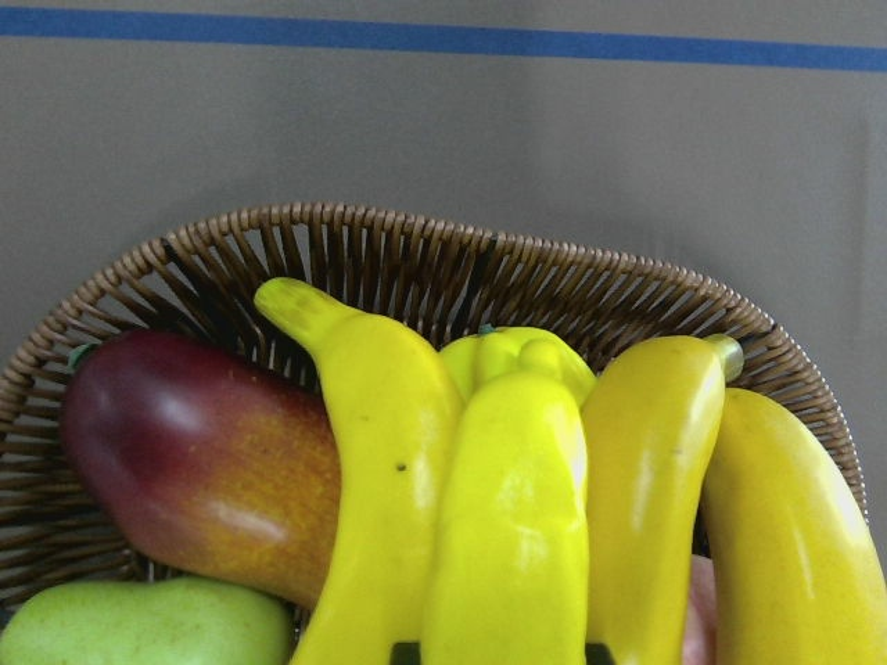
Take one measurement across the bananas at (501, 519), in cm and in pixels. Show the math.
Actual size: about 3.2 cm
Edge pixels: (439, 517), (586, 522)
Size in pixels = sqrt((586 - 439)^2 + (522 - 517)^2) = 147 px
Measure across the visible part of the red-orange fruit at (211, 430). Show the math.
Actual size: about 6.3 cm
Edge pixels: (168, 566), (235, 357)
Size in pixels = sqrt((235 - 168)^2 + (566 - 357)^2) = 219 px
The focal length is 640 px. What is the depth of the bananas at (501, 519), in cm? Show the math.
Distance from the camera = focal length * actual size / size in pixels = 640 * 3.2 / 147 = 13.9 cm
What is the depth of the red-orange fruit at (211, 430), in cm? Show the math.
Distance from the camera = focal length * actual size / size in pixels = 640 * 6.3 / 219 = 18.4 cm
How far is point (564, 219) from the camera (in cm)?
25.8
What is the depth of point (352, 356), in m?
0.18
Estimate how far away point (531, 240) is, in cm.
20.7
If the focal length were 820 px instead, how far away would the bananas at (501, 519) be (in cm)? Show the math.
Distance from the camera = focal length * actual size / size in pixels = 820 * 3.2 / 147 = 17.9 cm
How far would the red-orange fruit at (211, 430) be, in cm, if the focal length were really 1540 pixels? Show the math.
Distance from the camera = focal length * actual size / size in pixels = 1540 * 6.3 / 219 = 44.3 cm
